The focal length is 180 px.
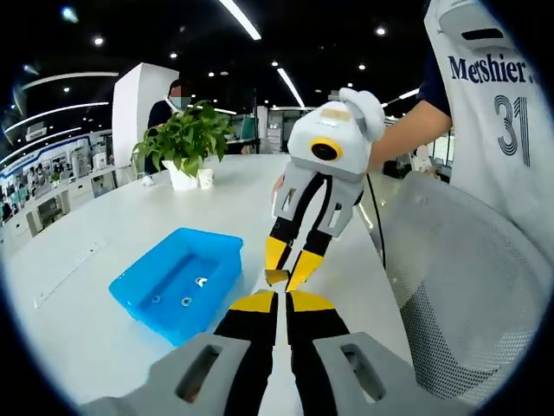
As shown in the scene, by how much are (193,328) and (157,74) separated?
3.806m

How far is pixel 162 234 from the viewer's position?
1.123ft

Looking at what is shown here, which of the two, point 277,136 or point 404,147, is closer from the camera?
point 404,147

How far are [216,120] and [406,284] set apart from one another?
711 mm

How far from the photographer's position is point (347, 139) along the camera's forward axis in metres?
0.125

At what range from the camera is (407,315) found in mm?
178

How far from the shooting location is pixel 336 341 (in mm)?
51

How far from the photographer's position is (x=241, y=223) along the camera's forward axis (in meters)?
0.405

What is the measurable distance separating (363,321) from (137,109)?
346.7 centimetres

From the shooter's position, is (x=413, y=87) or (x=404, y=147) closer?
(x=404, y=147)

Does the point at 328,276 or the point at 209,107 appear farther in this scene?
the point at 209,107

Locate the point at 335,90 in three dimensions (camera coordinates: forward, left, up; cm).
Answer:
(413.5, -152.4, 327.5)

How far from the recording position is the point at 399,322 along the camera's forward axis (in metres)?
0.155

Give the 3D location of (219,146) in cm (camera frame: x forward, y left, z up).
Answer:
(64.4, 23.2, 23.7)

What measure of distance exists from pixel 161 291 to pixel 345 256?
297mm

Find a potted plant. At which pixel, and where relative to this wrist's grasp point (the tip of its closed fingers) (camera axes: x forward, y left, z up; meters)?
[186, 139], offset (0.370, 0.294, 0.275)

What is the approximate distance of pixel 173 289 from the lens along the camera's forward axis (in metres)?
0.208

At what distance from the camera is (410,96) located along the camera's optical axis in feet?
10.771
